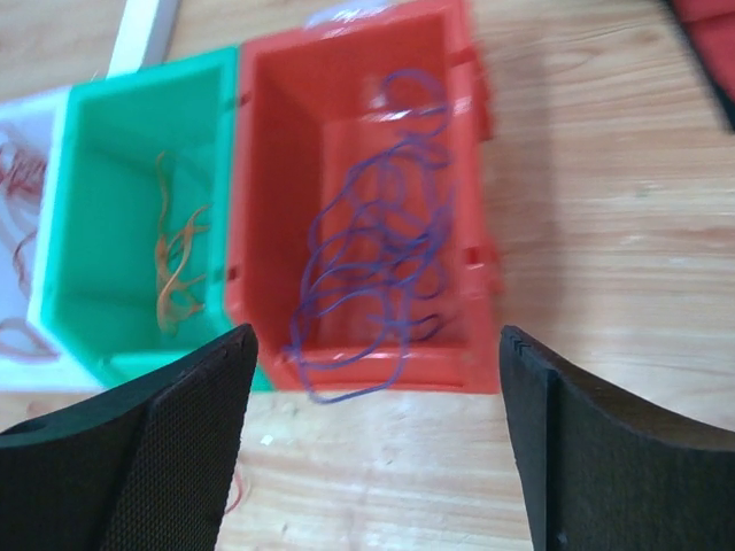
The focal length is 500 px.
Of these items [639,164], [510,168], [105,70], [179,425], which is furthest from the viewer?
[105,70]

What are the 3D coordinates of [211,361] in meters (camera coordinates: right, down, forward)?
(-0.035, 0.019, 0.114)

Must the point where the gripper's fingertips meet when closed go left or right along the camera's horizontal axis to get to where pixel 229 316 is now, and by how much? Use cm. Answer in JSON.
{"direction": "left", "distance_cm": 6.8}

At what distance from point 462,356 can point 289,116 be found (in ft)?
0.541

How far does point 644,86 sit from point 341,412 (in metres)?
0.245

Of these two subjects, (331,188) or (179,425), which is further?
(331,188)

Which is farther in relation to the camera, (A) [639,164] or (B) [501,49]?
(B) [501,49]

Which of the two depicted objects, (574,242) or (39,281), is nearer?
(574,242)

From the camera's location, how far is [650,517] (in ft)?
0.192

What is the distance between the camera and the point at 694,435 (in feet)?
0.212

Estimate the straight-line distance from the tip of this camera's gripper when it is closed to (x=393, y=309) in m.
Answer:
0.134

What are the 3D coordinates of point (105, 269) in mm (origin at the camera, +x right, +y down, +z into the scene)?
(-158, -4, 307)

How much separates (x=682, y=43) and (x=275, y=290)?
250 millimetres

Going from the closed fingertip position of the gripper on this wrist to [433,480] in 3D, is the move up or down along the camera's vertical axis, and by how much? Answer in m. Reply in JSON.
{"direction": "down", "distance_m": 0.091}

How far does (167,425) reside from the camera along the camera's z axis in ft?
0.300

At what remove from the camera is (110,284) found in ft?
1.020

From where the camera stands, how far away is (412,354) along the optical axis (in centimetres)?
23.2

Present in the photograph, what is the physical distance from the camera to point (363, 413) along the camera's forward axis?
0.927 ft

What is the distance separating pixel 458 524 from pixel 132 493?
0.701 ft

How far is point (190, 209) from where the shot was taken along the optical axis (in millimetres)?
352

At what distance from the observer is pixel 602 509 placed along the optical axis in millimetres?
71

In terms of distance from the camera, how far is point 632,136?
0.821ft

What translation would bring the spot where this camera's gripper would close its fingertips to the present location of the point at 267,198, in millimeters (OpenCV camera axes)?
(-55, -58, 107)

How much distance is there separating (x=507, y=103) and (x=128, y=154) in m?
0.241

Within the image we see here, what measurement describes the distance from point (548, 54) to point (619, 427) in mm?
262

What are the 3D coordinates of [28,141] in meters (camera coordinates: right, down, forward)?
(-0.227, -0.090, 0.342)

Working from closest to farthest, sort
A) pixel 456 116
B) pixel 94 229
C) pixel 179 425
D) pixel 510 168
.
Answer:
pixel 179 425 < pixel 456 116 < pixel 510 168 < pixel 94 229
